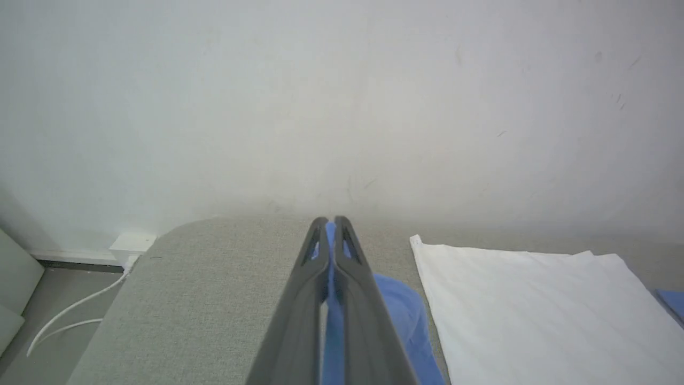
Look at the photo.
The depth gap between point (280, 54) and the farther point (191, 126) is 7.5 cm.
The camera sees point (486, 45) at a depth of 33.6 cm.
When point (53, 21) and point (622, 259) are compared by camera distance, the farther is point (622, 259).
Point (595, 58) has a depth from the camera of 33.8 cm.
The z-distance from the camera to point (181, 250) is 37.9 cm.
